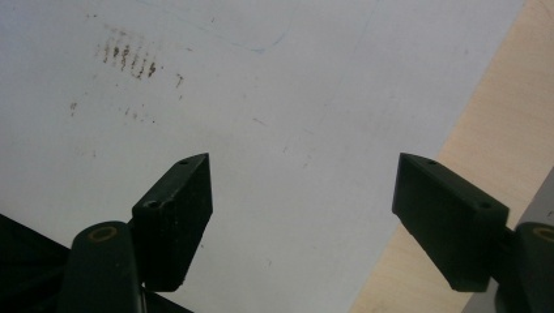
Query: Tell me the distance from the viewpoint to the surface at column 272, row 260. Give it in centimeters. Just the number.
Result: 31.8
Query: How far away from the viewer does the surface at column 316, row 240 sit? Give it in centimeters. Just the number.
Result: 31.0
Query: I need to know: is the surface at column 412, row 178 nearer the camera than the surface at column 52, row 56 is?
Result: Yep.
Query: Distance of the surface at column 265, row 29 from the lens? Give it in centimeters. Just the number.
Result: 29.2
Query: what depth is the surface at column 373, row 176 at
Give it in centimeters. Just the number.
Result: 29.7
